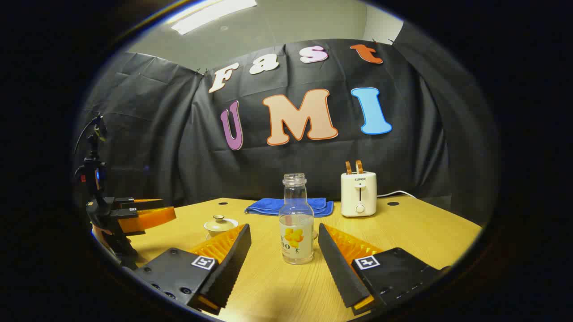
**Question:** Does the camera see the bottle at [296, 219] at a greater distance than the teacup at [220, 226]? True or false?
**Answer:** false

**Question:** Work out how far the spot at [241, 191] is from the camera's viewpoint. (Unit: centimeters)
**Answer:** 79.9 cm

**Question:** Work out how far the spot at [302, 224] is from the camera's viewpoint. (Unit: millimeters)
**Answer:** 187 mm

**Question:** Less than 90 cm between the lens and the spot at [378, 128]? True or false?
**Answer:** true

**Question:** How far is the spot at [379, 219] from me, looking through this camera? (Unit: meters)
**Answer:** 0.329 m

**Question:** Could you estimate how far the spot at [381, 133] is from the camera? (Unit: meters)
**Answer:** 0.535 m

